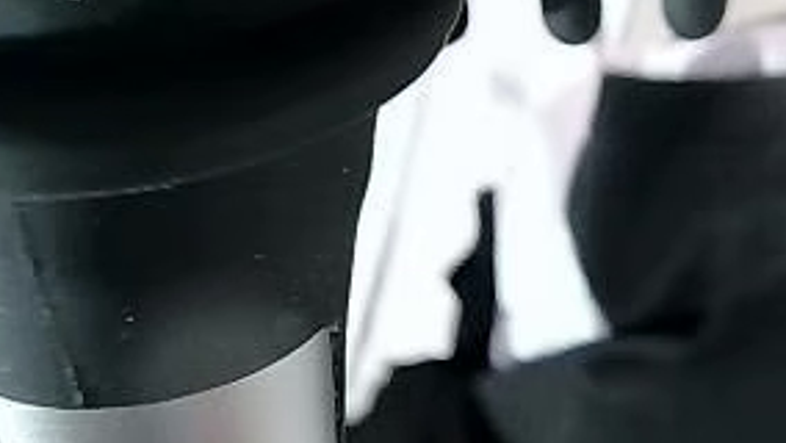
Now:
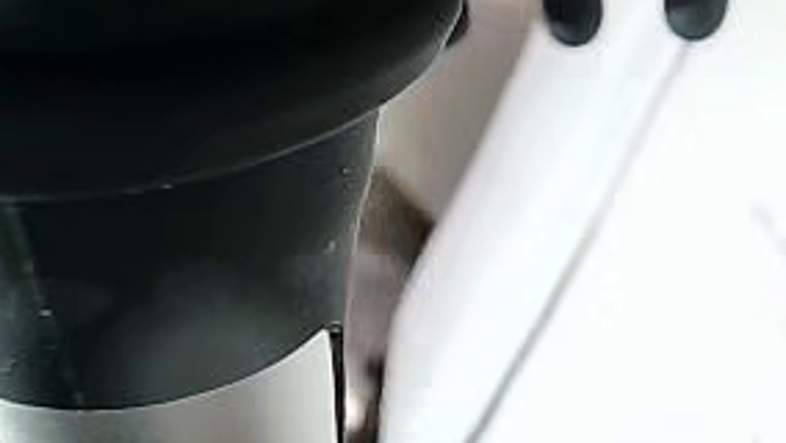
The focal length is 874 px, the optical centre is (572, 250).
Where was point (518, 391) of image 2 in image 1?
hidden
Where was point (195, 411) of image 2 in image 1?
on the gripper
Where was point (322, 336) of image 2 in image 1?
on the gripper
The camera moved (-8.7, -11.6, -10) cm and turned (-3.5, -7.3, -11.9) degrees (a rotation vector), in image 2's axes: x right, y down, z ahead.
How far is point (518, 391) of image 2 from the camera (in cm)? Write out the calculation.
Same point in image 1: hidden, so can't triangulate
Depth ≈ 99.5 cm
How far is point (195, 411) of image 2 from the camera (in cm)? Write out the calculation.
Same point in image 1: it moves with the camera, so can't triangulate
Depth ≈ 7.1 cm
